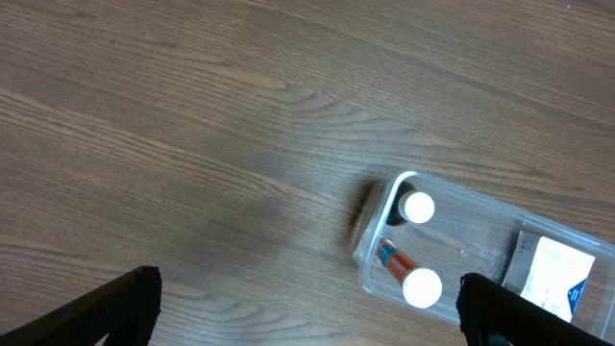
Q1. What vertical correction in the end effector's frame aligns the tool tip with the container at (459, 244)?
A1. 198 mm down

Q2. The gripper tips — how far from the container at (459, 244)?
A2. ~388 mm

